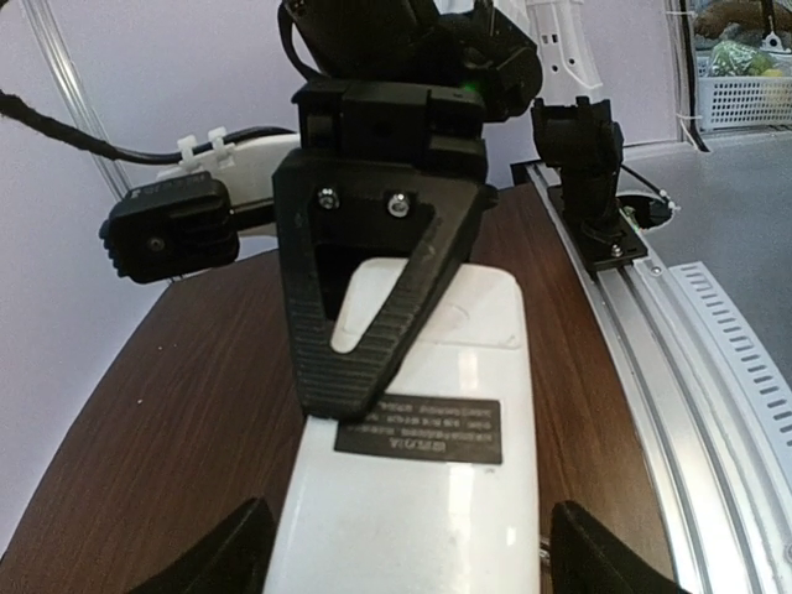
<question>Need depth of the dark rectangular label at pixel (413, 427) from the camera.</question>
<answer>That's 8.8 cm.</answer>
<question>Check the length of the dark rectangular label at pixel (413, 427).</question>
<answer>around 3.5 cm</answer>
